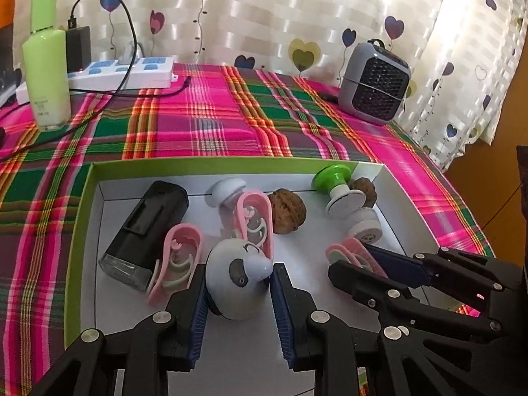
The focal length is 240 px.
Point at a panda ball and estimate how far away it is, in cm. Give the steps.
Pixel: (236, 267)
Edges: (225, 317), (246, 241)
Apparent size = sqrt((246 - 225)**2 + (317 - 241)**2) = 79 px
Physical size ~ 3.8 cm
Depth = focal length * physical size / apparent size = 240 * 3.8 / 79 = 11.5 cm
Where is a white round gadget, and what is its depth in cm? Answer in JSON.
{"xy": [363, 226], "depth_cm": 15.5}
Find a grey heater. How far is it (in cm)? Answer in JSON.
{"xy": [376, 79], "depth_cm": 29.2}
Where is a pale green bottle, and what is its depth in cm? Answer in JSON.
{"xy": [51, 88], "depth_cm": 16.2}
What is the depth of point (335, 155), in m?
0.25
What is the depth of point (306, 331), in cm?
7.3
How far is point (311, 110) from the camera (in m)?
0.32
